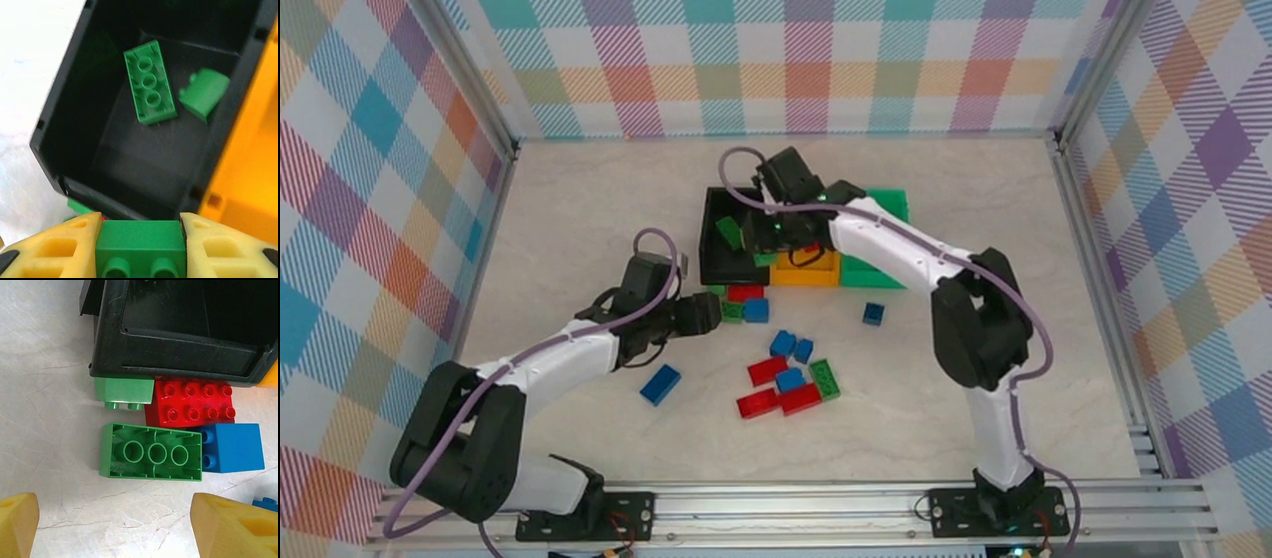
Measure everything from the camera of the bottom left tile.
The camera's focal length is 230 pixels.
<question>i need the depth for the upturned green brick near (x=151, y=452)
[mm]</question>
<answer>The depth is 147 mm.</answer>
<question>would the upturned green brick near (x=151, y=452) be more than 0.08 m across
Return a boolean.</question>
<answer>False</answer>
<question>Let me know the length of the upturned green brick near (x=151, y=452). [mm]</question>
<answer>Looks like 65 mm.</answer>
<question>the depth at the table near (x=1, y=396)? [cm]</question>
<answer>Estimated at 13.5 cm.</answer>
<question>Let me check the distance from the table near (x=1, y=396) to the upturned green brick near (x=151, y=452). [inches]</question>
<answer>It comes to 3.9 in.</answer>
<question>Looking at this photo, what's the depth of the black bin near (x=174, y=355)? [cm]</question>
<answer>Roughly 12.7 cm.</answer>
